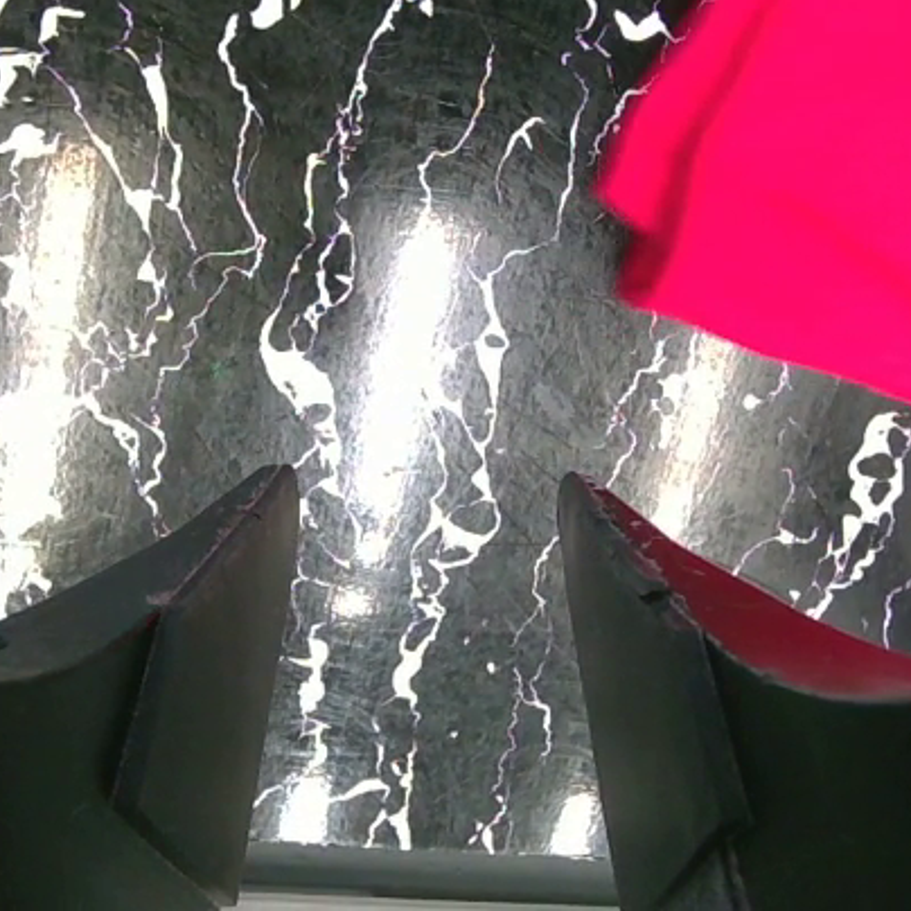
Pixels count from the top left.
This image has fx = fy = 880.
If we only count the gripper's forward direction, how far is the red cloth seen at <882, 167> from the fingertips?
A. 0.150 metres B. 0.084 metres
A.
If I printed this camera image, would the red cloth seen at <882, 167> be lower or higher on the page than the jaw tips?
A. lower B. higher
B.
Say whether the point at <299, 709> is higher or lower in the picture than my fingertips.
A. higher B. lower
B.
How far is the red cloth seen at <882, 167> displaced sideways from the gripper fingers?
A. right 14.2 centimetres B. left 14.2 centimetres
A.
